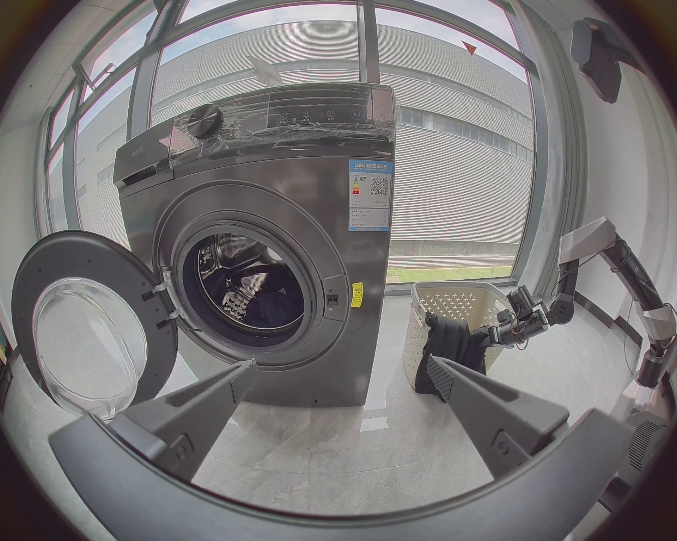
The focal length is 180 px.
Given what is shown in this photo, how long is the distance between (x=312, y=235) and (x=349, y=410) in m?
0.596

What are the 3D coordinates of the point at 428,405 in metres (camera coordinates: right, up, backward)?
(0.324, -0.487, -0.521)

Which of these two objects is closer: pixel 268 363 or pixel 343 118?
pixel 343 118

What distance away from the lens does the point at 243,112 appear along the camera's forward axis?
0.200 m

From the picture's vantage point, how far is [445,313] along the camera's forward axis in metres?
0.692

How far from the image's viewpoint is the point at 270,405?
0.534m

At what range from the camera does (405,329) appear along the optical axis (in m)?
0.899

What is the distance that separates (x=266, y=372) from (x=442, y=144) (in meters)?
1.402

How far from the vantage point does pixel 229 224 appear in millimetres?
281

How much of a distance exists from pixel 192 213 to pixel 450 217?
132.0 centimetres

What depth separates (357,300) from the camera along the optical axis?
34.4 centimetres

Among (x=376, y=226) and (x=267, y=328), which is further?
(x=267, y=328)

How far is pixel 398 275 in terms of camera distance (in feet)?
4.089

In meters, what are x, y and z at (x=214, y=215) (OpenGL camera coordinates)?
(-0.216, 0.096, -0.276)

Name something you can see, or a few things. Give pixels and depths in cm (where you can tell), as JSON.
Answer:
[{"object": "grey washing machine", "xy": [282, 212], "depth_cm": 27.7}, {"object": "dark garment", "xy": [452, 346], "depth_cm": 41.0}, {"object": "drum", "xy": [243, 285]}, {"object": "cream laundry basket", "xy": [459, 299], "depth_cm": 66.3}]

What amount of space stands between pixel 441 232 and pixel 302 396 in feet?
3.990

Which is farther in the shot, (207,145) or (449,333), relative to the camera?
(449,333)

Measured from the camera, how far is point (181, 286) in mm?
330
